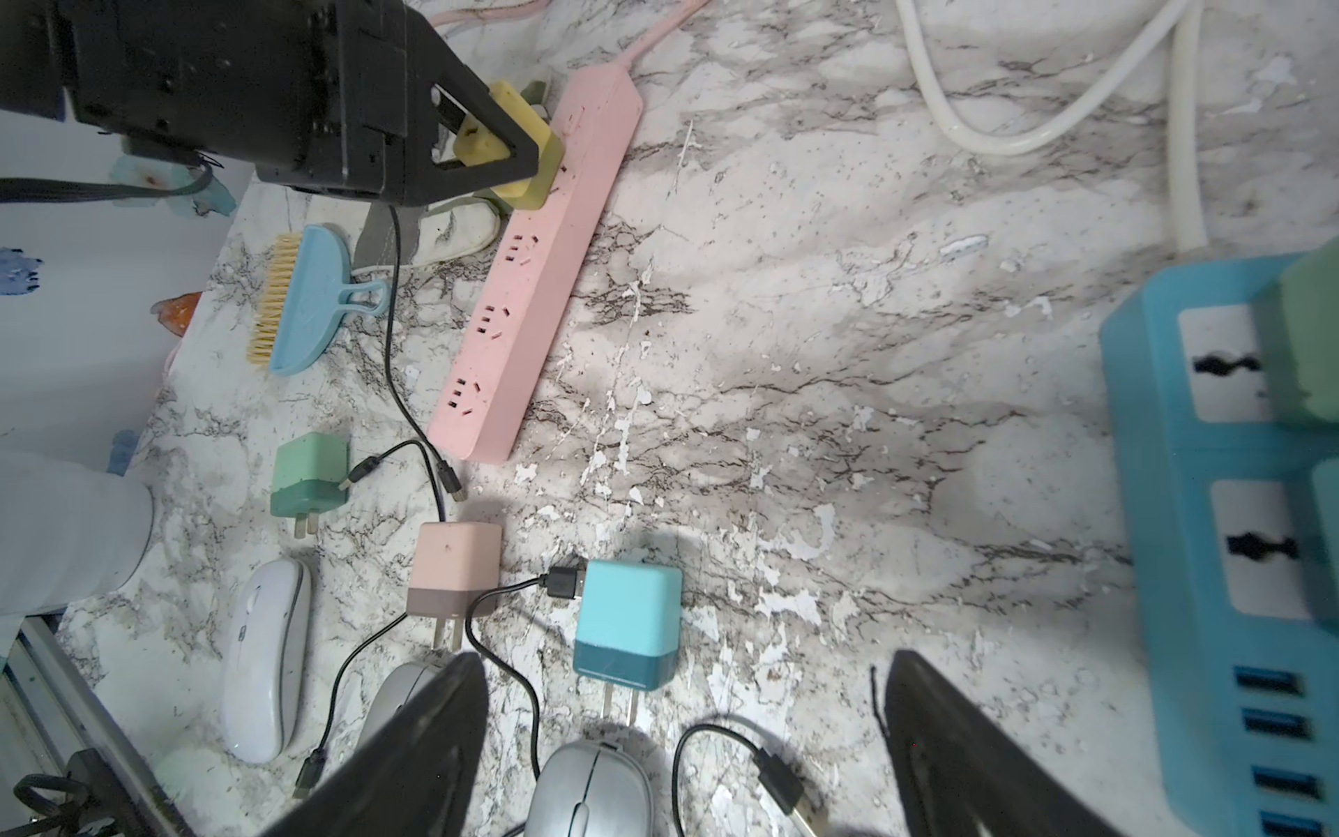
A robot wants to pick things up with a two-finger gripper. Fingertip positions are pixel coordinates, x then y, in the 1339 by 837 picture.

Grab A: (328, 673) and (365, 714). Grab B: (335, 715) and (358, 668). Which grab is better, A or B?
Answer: A

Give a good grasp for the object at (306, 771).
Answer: [[327, 674], [361, 730]]

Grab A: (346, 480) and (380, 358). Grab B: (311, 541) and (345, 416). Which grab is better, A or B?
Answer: B

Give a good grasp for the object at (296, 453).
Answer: [[328, 424], [331, 529]]

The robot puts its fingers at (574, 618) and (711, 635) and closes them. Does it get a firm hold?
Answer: Yes

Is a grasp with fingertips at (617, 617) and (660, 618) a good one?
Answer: No

